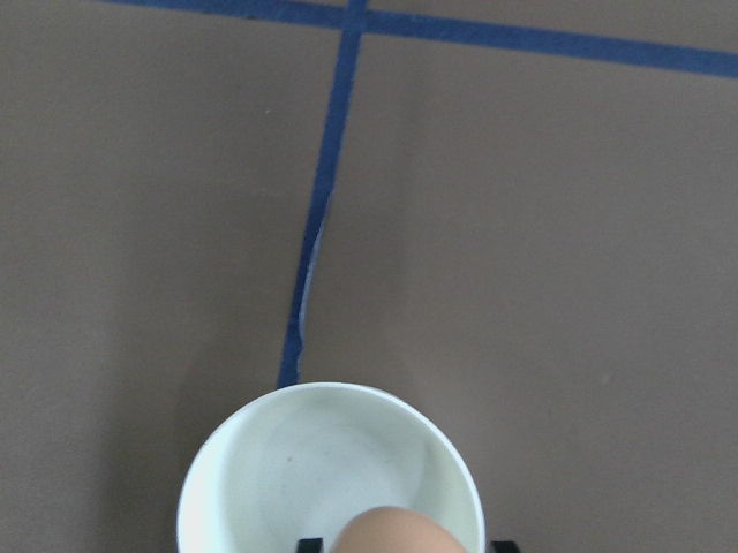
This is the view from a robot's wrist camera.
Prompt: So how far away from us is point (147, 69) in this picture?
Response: 0.255 metres.

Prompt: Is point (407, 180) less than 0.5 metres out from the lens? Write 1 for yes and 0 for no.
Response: 1

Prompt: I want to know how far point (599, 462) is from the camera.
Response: 0.236 metres.

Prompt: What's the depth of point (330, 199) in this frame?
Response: 0.247 metres.

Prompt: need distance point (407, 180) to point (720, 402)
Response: 0.166 metres.

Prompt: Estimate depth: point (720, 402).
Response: 0.229 metres.

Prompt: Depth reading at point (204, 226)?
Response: 0.255 metres.

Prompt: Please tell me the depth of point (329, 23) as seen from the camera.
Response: 0.243 metres.

